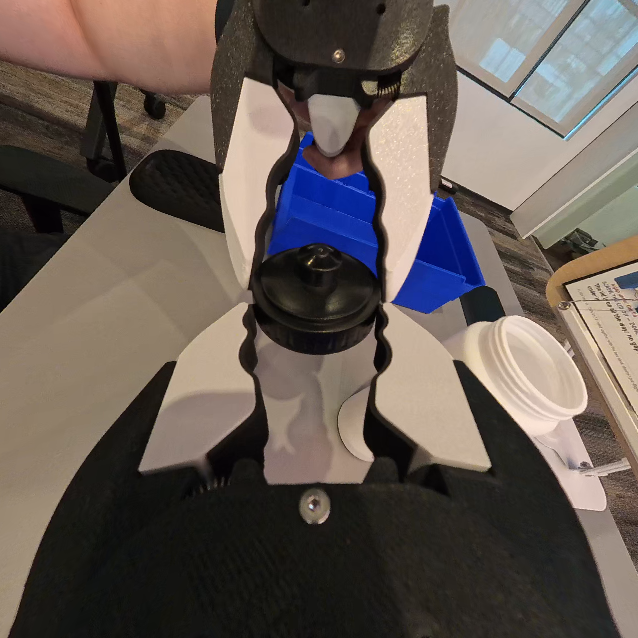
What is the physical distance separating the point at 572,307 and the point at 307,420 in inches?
14.00

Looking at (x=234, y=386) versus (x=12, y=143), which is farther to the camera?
(x=12, y=143)

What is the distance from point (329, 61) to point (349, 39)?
11 millimetres

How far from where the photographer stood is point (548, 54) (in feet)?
6.87

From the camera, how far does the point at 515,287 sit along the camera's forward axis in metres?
2.24

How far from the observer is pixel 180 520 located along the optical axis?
0.158 feet

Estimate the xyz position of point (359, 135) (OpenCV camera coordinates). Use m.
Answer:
(0.024, -0.108, 0.157)

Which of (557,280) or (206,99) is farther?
(206,99)

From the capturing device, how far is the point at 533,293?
2.31 metres

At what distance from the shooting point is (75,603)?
1.64 inches

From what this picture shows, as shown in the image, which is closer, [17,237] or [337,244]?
[337,244]

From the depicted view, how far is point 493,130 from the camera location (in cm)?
245.7

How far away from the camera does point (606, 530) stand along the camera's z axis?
0.36m

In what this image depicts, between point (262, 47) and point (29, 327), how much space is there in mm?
299

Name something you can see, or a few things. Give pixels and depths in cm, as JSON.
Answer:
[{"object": "printed sheet", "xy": [607, 321], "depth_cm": 31.4}, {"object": "white fixture plate", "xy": [583, 483], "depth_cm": 38.3}, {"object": "black chair", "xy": [172, 186], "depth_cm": 36.7}, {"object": "blue bin", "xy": [328, 214], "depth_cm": 50.0}]

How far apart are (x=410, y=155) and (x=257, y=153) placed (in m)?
0.07

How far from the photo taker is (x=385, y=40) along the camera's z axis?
0.11 metres

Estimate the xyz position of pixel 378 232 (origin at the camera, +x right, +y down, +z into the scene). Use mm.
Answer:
(30, -43, 134)
